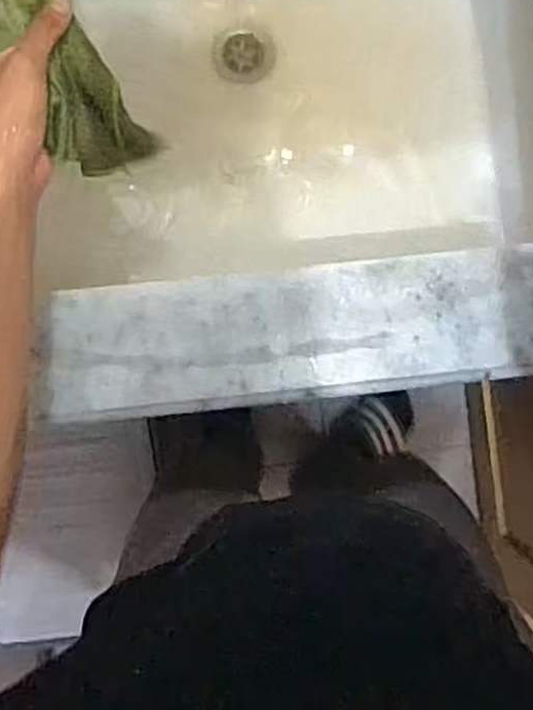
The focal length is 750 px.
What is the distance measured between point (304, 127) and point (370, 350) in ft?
0.807

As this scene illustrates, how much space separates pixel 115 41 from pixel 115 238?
7.34 inches

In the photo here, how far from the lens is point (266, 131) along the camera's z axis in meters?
0.697

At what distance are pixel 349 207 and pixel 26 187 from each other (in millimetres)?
338

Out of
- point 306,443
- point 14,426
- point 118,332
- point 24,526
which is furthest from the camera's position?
point 306,443

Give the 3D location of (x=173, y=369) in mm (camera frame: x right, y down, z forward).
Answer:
(-70, 8, 568)

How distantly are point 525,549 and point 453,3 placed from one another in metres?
0.948

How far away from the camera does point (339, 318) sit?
0.576 m

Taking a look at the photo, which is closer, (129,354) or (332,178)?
(129,354)

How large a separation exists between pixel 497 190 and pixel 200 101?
0.292 m

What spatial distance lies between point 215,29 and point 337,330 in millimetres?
324

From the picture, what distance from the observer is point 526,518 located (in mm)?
1325

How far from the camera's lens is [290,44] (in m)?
0.684

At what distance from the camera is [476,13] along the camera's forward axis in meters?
0.678

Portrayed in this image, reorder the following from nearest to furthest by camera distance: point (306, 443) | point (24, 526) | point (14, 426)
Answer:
point (14, 426), point (24, 526), point (306, 443)

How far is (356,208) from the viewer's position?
703 millimetres

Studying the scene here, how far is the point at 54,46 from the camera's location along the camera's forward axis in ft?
1.499

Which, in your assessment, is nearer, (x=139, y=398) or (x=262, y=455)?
(x=139, y=398)

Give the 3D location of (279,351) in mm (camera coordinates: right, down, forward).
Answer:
(10, -5, 575)

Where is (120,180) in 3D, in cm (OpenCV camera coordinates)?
(-13.5, -16.3, 67.4)

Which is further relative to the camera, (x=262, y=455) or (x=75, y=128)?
(x=262, y=455)

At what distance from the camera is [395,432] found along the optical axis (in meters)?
1.445

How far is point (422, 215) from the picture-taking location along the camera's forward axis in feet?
2.301
